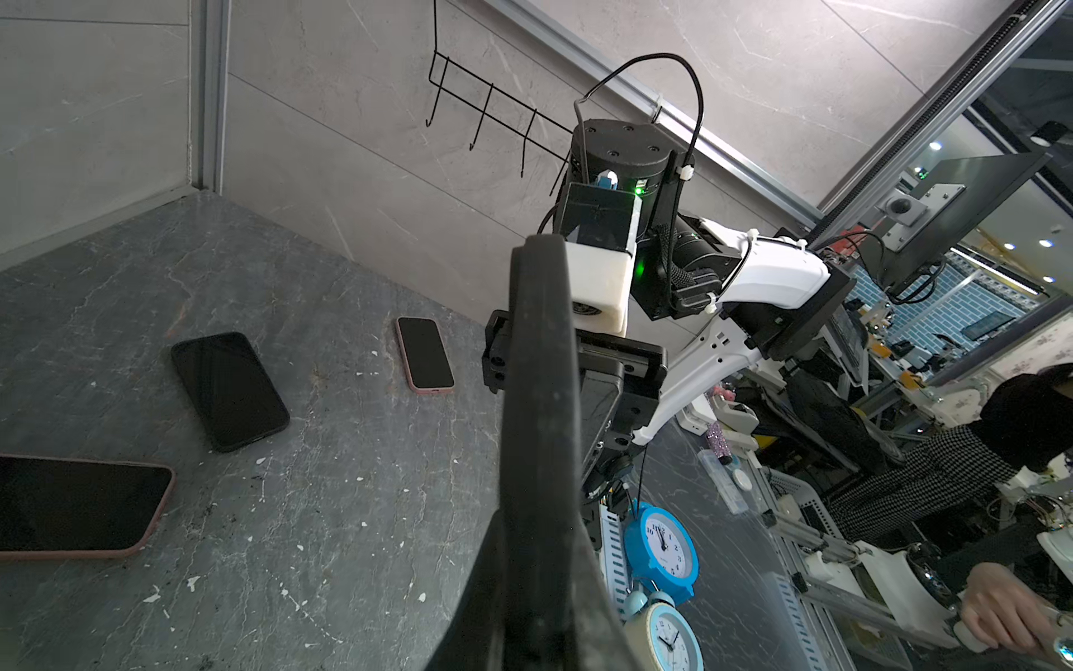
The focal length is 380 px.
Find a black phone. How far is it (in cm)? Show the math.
Pixel: (426, 364)
Opposite edges: (403, 360), (444, 349)
Apparent size = √((444 − 403)² + (360 − 349)²) = 42 px
Physical size ≈ 7.2 cm
Distance from the camera = focal length × physical size ÷ apparent size = 380 × 7.2 ÷ 42 = 65.1 cm
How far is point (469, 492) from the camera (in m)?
0.51
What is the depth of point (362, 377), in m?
0.55
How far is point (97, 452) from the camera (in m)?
0.35
